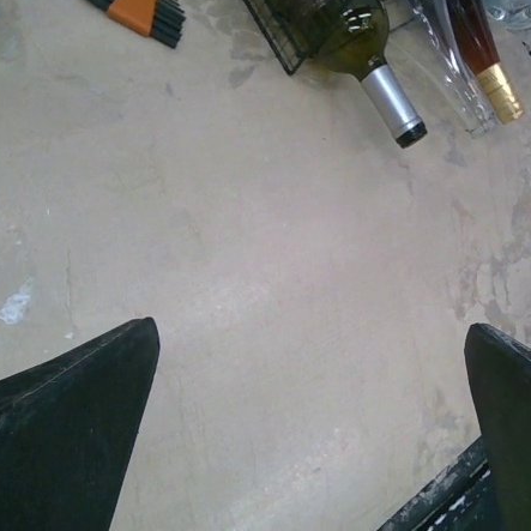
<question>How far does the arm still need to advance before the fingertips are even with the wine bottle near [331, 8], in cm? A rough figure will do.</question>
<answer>34</answer>
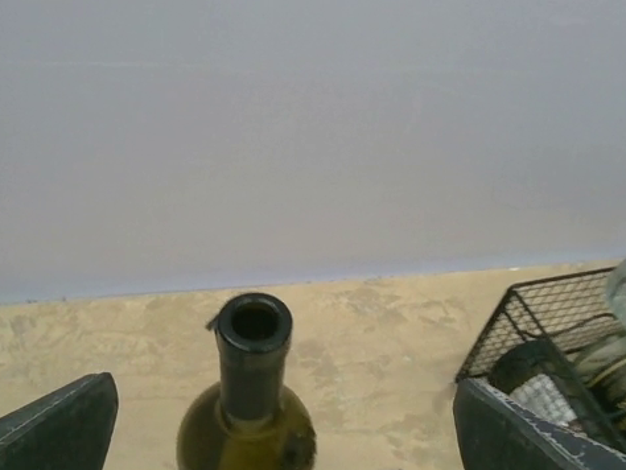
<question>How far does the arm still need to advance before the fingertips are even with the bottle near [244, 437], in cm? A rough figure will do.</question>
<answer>5</answer>
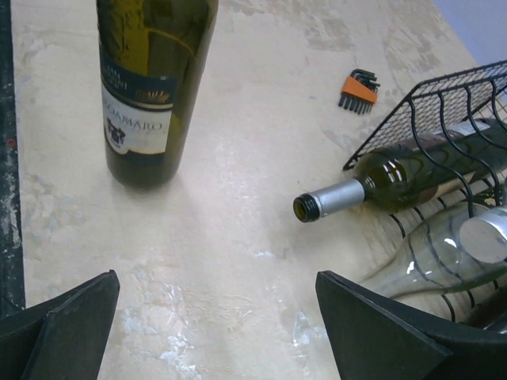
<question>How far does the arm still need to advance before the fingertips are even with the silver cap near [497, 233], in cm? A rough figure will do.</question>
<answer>6</answer>
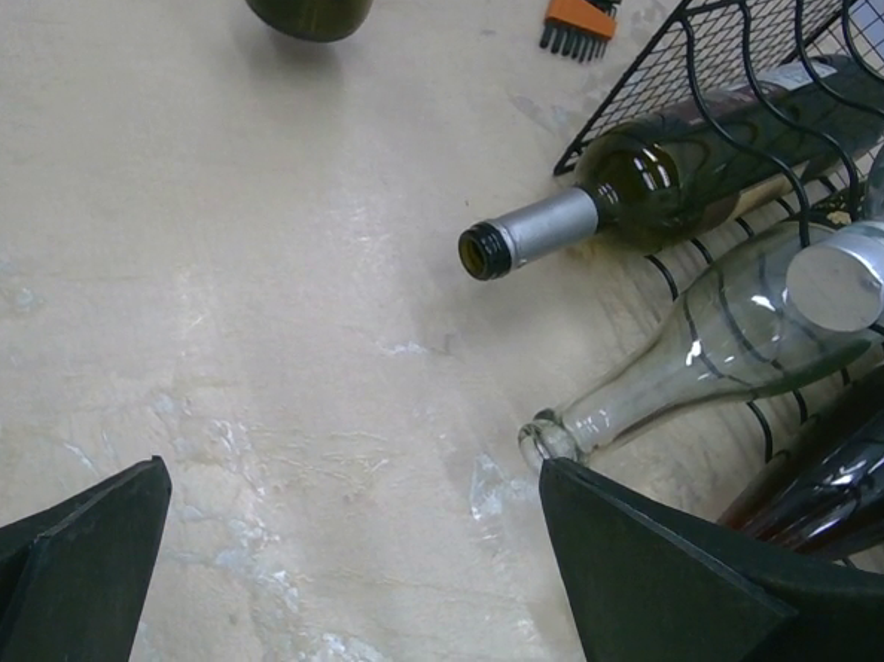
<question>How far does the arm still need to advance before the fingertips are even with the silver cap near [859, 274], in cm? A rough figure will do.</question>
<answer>8</answer>
